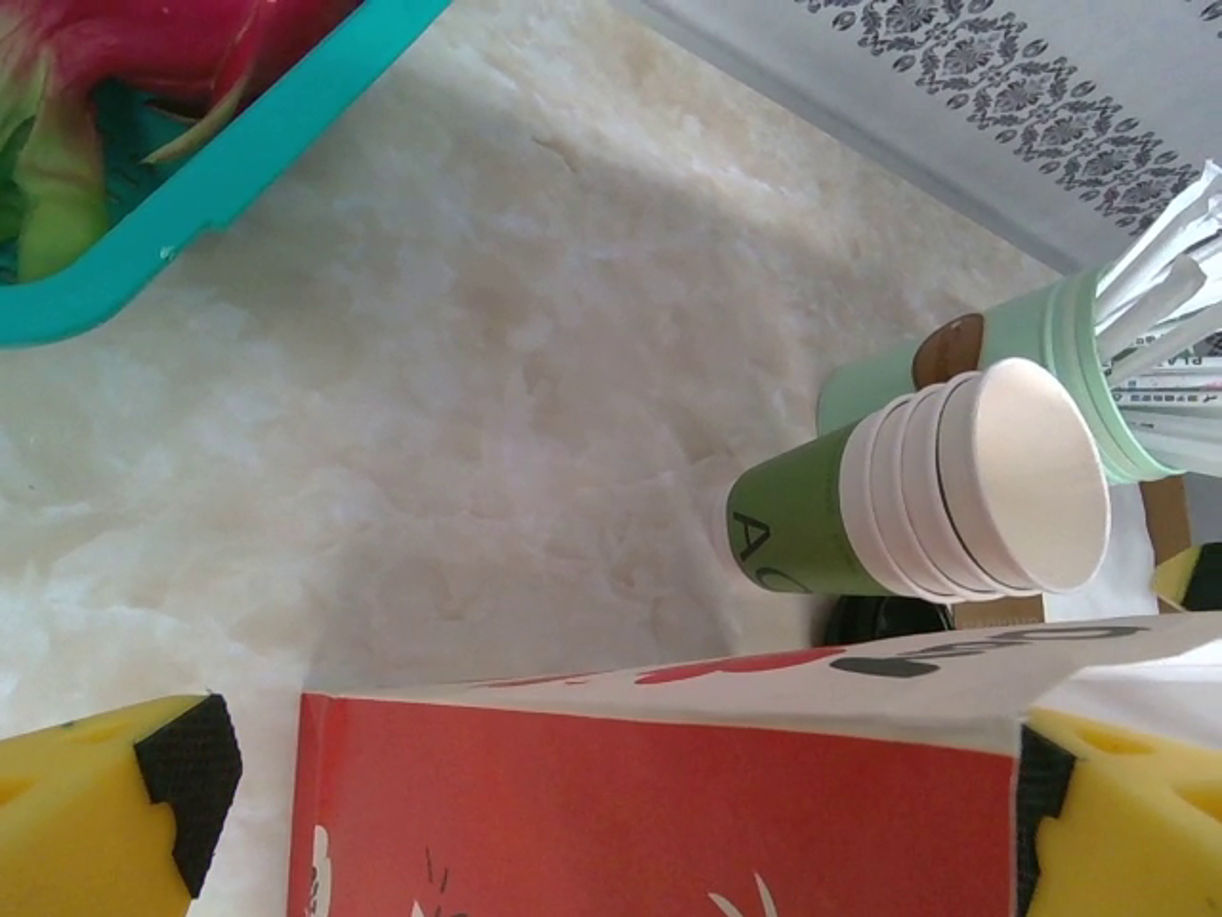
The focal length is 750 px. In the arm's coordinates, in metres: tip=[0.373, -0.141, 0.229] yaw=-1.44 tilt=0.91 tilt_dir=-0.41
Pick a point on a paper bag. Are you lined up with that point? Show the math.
Paper bag: at (837, 782)
Spot straight below the gripper: (604, 739)
Gap right in the image: about 0.005 m
Gap up in the image: about -0.003 m
Image right, in the arm's axes = (cos(yaw), sin(yaw)) = (cos(-1.44), sin(-1.44)) = (0.130, -0.991)
Image up, in the arm's axes = (-sin(yaw), cos(yaw)) = (0.991, 0.130)
Move = gap right * image right + gap up * image up = 0.005 * (0.130, -0.991) + (-0.003) * (0.991, 0.130) = (-0.002, -0.005) m
Target = tip + move = (0.373, -0.141) + (-0.002, -0.005) = (0.371, -0.146) m
Distance to move = sqrt((-0.002)^2 + (-0.005)^2) = 0.005 m
Lined up (within 0.02 m)? 0.005 < 0.02, so yes
